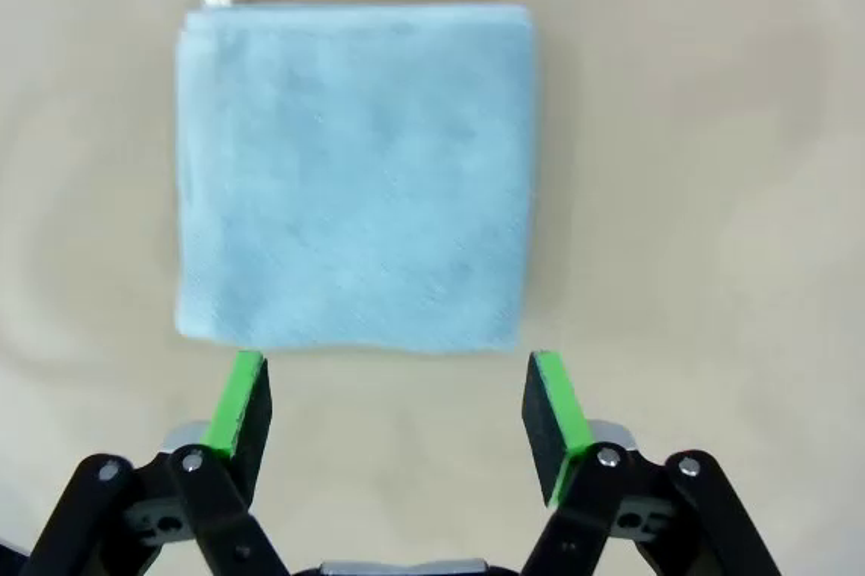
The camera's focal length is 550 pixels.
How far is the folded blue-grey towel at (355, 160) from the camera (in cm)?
27.2
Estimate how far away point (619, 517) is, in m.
0.089
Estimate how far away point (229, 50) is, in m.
0.261
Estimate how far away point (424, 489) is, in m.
0.323
